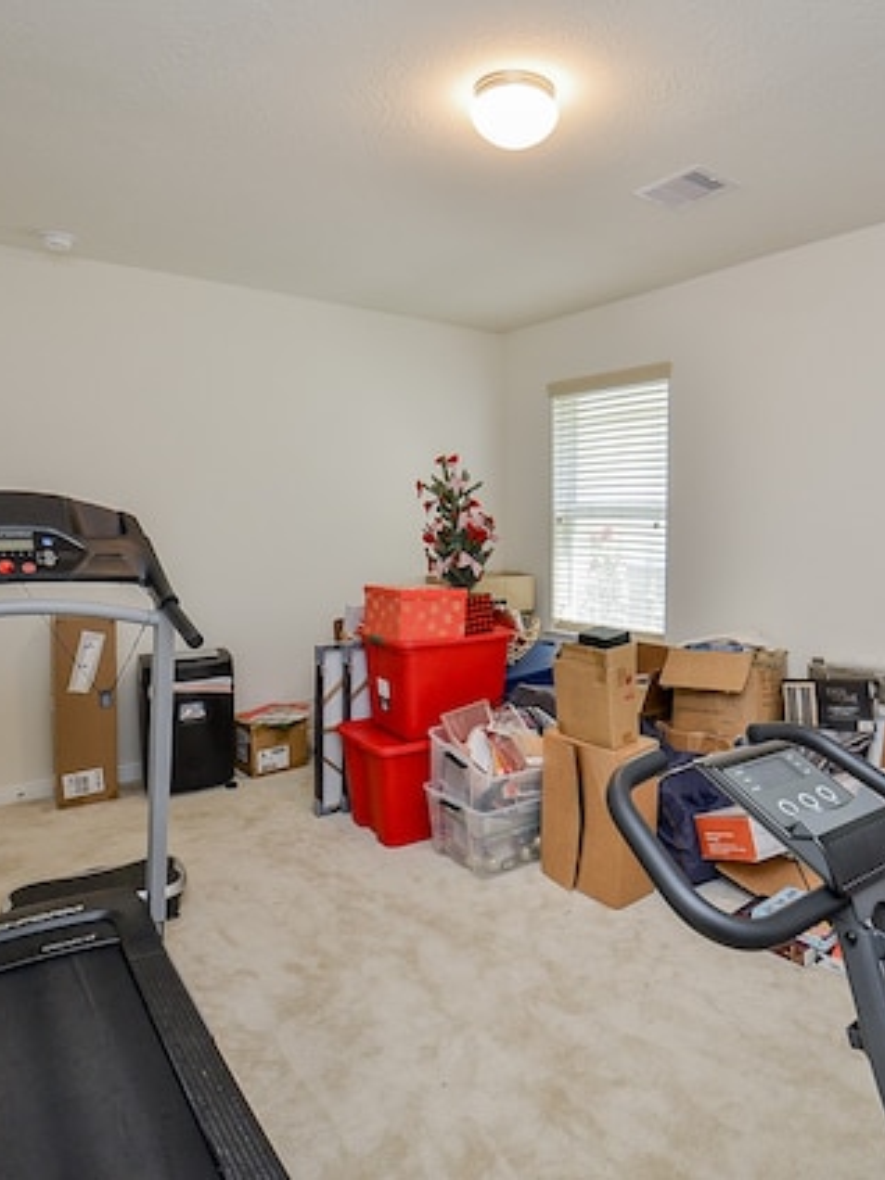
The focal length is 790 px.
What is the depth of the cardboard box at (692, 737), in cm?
336.3
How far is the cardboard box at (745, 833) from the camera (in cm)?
277.5
